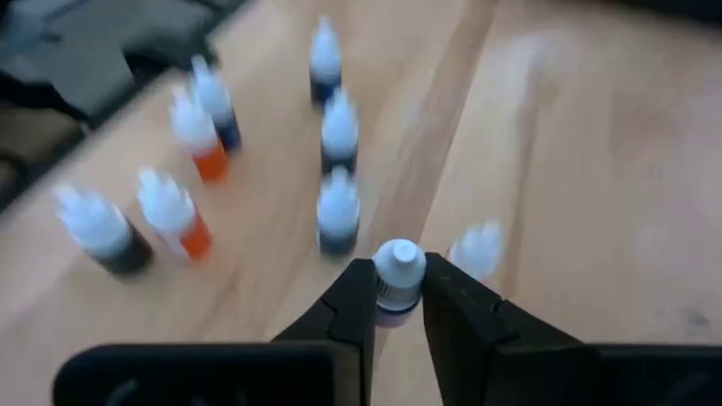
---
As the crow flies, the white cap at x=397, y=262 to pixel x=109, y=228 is 110 millimetres.
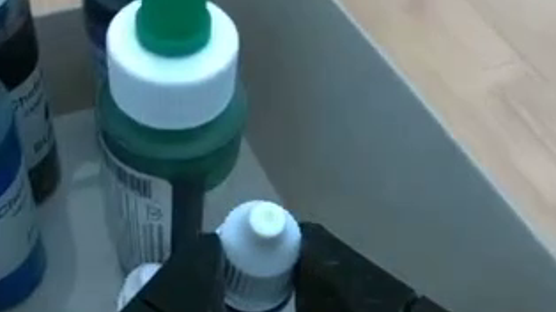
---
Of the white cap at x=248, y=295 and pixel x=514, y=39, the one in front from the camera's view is the white cap at x=248, y=295.
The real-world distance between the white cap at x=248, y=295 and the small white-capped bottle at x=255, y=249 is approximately 9 millimetres.
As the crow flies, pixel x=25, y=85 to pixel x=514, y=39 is 237 millimetres.
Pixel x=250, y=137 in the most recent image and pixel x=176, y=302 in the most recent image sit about 146 millimetres from each other.
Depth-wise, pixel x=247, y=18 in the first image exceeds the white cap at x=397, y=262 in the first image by 179 millimetres.
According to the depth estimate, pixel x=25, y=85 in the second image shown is 146 millimetres from the camera.
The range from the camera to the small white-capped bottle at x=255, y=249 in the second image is 98 millimetres.
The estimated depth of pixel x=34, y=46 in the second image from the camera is 145 millimetres.
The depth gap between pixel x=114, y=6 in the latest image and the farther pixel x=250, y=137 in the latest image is 70 millimetres.
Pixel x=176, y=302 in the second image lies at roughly 72 millimetres from the camera.
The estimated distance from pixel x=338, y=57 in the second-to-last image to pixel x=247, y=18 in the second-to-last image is 122 millimetres.
